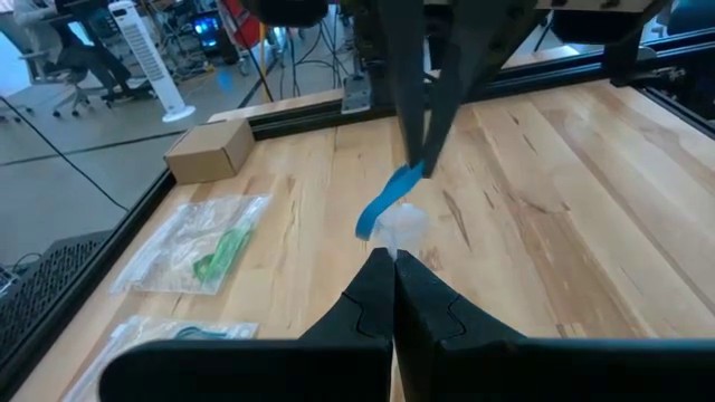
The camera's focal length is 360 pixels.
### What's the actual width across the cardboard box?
0.136m

